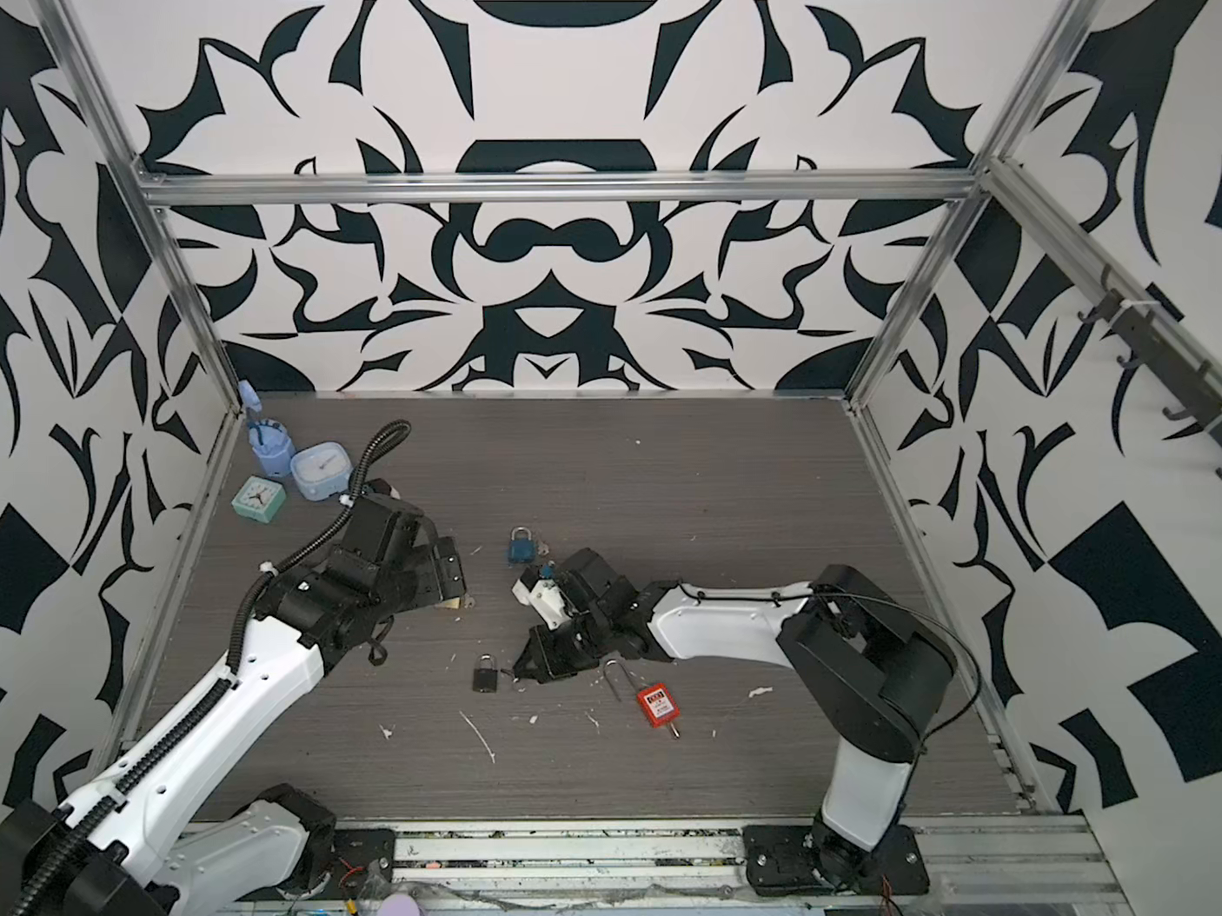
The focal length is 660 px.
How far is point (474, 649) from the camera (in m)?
0.921
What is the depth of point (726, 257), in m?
1.075
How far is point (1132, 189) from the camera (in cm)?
73.4
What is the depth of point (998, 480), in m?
0.935
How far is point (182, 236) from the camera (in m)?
1.029
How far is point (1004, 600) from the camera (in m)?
0.918
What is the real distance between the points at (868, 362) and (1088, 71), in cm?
51.1
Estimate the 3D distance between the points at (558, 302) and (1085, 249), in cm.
70.1
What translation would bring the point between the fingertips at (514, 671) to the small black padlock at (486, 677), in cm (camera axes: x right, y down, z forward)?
-3.9, 0.8, 0.1
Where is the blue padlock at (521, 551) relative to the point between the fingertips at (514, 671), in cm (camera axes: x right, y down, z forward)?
0.9, -14.5, 12.9
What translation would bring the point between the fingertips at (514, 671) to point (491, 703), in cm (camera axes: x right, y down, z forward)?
-3.1, 4.0, -0.8
